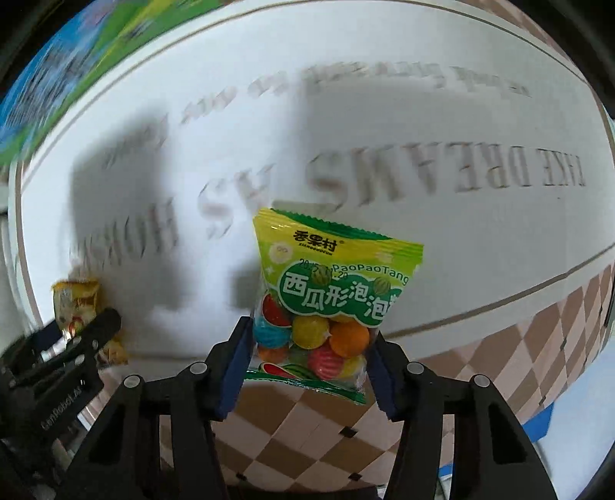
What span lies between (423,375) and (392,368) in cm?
1.1

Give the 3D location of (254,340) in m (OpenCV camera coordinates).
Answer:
(-0.021, 0.033, 0.095)

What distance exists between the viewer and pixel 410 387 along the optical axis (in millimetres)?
61

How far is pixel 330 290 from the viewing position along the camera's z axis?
3.35 inches

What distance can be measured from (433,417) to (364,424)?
0.92 meters

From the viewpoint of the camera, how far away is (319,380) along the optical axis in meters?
0.09

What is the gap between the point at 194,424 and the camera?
4.3 cm

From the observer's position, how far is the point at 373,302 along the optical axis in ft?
0.27

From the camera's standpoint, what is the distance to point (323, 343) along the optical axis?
0.09m

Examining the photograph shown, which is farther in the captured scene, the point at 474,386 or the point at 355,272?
the point at 355,272

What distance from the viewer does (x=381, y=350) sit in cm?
8.0

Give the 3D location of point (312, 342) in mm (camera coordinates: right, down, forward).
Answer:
(3, 31, 87)

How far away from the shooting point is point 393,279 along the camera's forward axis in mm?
82

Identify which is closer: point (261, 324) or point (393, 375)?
point (393, 375)

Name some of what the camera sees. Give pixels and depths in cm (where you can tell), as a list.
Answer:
- lettered tablecloth [481,115]
- green gumball bag [327,300]: 8.5 cm

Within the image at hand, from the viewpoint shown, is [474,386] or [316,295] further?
[316,295]

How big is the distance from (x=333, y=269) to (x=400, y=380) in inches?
1.77
